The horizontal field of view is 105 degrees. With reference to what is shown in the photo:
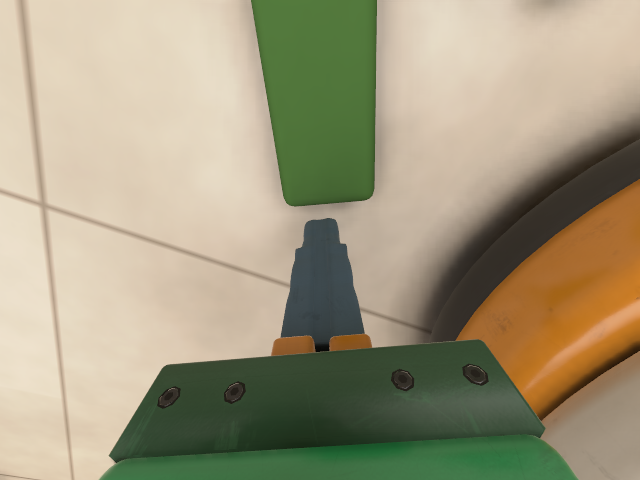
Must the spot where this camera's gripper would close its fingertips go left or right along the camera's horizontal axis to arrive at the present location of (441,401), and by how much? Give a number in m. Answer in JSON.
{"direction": "right", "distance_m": 0.023}

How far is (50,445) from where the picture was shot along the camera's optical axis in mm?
389

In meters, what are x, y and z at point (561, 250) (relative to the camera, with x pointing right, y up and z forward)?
(0.143, -0.006, 0.144)

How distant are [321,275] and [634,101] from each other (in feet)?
0.82

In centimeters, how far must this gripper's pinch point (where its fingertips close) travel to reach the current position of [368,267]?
8.5

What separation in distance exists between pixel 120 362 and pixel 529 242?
16.85 inches

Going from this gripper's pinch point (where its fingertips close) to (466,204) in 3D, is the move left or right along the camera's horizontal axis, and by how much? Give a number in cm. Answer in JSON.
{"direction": "right", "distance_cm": 12.1}

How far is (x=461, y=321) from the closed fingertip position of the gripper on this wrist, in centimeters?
12.9

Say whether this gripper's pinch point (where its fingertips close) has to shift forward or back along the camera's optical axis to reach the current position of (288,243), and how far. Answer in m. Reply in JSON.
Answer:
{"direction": "forward", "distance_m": 0.052}

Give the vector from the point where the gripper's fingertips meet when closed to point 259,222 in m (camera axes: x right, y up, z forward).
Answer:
(-0.053, 0.008, 0.042)

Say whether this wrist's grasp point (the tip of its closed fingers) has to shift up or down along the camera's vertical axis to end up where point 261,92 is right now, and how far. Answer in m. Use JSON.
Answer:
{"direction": "up", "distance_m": 0.093}

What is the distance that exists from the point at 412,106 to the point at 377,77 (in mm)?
31

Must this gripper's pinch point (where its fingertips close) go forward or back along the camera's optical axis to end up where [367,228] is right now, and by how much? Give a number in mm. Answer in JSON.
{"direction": "forward", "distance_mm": 45}

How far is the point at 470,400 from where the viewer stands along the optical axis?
0.156 ft

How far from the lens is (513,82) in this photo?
0.537 ft

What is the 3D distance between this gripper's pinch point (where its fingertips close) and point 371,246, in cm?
7.2

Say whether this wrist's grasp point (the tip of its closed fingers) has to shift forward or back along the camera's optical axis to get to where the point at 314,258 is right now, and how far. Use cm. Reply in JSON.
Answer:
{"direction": "back", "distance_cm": 4.9}

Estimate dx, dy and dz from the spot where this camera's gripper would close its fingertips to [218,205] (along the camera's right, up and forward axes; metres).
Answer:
(-0.086, 0.022, 0.035)

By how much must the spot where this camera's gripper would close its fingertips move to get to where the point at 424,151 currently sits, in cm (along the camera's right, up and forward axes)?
(7.7, 6.0, 1.6)

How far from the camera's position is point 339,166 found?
0.16 meters
